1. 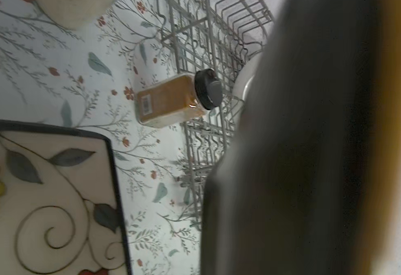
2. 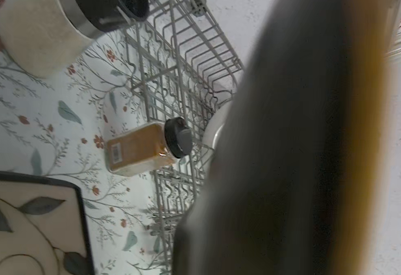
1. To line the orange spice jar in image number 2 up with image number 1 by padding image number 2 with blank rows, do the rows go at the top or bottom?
bottom
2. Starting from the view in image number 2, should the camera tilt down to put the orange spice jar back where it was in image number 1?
yes
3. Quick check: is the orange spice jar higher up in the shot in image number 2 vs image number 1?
no
